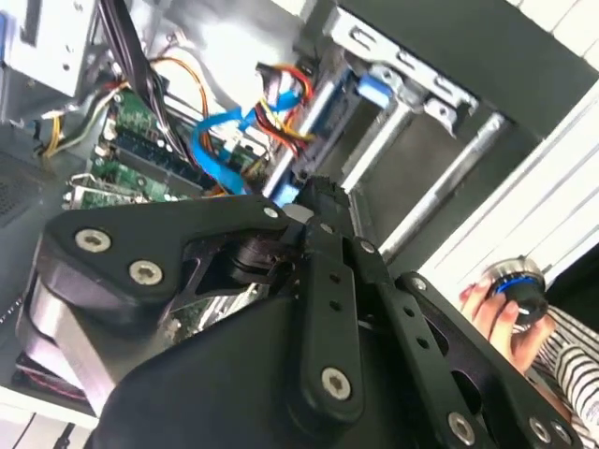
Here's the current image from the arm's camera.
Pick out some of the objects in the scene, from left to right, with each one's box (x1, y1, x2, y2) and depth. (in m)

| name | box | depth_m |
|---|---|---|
| green circuit board | [80, 158, 187, 209] | 0.384 |
| black cable bundle | [99, 0, 194, 162] | 0.210 |
| green circuit board | [116, 90, 162, 142] | 0.345 |

